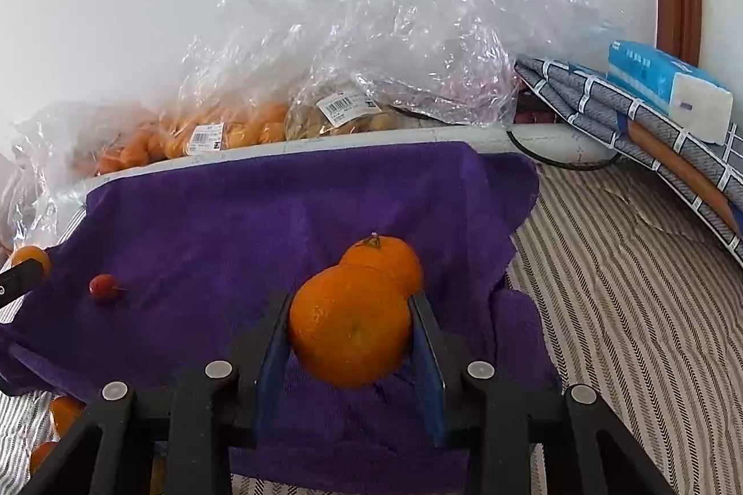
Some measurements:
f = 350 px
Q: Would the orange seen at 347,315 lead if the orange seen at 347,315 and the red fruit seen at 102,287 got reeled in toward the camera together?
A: yes
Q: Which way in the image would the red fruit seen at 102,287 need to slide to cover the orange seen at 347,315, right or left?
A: right
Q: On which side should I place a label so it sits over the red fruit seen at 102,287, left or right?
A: left
